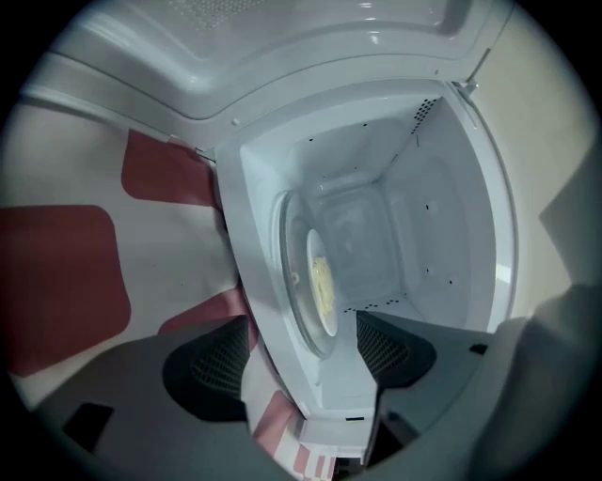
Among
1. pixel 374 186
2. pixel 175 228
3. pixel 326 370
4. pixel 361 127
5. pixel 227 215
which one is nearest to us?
pixel 175 228

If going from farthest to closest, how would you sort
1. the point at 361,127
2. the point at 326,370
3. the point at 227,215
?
1. the point at 326,370
2. the point at 361,127
3. the point at 227,215

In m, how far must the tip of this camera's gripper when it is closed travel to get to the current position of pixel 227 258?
0.086

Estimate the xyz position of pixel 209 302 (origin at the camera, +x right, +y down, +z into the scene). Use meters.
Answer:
(-0.070, 0.044, 0.091)

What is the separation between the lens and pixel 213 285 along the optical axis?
98 mm

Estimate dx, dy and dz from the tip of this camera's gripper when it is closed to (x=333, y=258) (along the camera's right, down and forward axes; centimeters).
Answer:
(7.0, -1.6, 24.2)

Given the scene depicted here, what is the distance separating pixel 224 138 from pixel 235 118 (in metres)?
0.021

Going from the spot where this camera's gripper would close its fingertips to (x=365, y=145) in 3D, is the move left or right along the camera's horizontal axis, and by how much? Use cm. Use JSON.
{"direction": "right", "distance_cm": 7.8}

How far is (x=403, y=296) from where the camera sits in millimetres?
287

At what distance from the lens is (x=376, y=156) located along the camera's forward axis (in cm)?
18.9

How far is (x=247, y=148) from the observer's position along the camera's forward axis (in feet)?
0.327

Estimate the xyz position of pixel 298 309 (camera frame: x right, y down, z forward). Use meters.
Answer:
(-0.003, 0.055, 0.113)

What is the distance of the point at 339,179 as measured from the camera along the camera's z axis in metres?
0.278

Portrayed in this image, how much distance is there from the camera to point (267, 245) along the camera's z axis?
105mm

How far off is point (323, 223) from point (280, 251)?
9.85 inches

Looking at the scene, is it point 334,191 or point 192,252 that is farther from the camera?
point 334,191

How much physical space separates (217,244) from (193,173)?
66mm

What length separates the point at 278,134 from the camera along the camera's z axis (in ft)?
0.317

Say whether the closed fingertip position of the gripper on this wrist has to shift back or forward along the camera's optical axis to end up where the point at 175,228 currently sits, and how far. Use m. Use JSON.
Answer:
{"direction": "back", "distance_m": 0.032}

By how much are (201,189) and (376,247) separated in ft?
1.137

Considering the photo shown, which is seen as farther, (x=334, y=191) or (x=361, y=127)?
(x=334, y=191)

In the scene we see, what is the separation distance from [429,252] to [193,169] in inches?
12.80

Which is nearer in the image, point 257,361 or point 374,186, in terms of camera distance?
point 257,361

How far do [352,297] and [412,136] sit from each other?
35.1 cm

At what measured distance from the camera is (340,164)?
8.70 inches

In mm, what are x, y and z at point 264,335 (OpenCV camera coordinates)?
(-31, 77, 104)

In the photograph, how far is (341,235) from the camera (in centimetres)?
34.2
